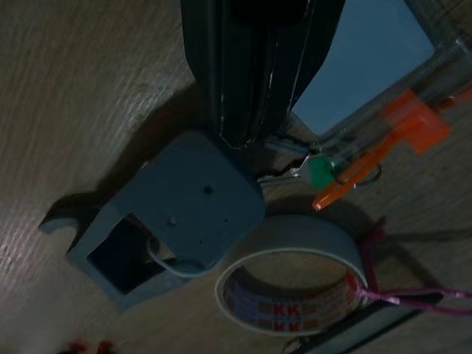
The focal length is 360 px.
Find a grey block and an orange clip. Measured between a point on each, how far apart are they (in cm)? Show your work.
Grey block: at (179, 207), depth ≈ 17.2 cm
Orange clip: at (396, 134), depth ≈ 15.9 cm
Offset in the image plane ≈ 10.2 cm
Depth offset = 17.2 - 15.9 = 1.3 cm
Distance = √(offset in the image plane² + depth offset²) = √(10.2² + 1.3²) = 10.3 cm
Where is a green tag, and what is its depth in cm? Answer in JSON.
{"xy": [320, 172], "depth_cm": 17.9}
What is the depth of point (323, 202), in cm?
18.2
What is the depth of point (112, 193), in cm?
21.3
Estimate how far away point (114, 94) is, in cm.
17.2
